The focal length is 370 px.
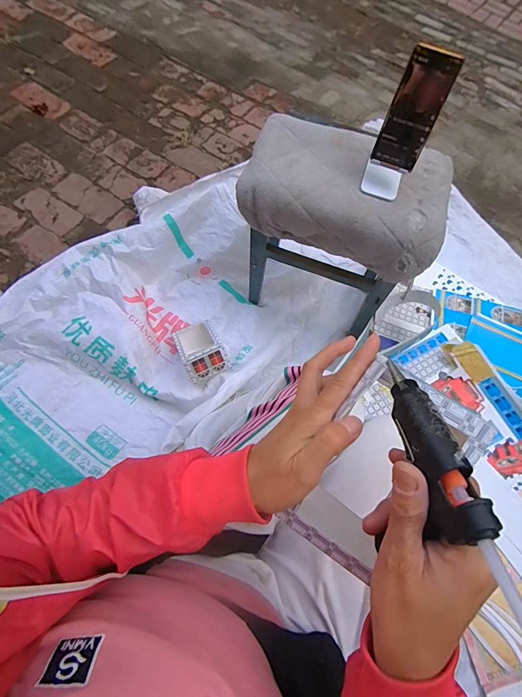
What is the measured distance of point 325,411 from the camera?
284mm

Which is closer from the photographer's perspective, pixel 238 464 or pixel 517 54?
pixel 238 464

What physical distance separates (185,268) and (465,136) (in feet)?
4.099

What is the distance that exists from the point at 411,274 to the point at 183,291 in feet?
2.051

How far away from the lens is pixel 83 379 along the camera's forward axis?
0.963m

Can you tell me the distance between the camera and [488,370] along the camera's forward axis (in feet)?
3.038

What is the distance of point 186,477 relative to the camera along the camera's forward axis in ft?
1.014

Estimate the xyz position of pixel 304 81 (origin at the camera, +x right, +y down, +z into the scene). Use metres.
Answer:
(0.168, -1.031, 1.418)

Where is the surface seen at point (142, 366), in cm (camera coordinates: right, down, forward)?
(-30.6, 4.7, 94.4)

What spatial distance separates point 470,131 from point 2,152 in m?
1.735

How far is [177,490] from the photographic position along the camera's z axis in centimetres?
29.4

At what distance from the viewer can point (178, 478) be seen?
11.97 inches

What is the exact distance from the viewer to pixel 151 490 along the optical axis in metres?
0.305

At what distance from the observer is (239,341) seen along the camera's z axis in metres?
1.005

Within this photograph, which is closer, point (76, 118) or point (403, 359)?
point (403, 359)

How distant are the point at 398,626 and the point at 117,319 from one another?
2.953ft

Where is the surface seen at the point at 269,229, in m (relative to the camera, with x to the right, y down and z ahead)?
(0.016, -0.236, 0.730)

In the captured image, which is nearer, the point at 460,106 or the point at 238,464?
the point at 238,464

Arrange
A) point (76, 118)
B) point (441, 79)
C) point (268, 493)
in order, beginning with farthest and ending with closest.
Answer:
point (76, 118) → point (441, 79) → point (268, 493)

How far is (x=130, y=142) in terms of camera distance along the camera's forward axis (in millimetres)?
1261

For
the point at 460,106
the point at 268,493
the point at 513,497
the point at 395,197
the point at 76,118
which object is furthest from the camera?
the point at 460,106

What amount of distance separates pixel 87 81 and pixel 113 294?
3.059 ft

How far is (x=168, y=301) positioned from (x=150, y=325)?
0.102 meters
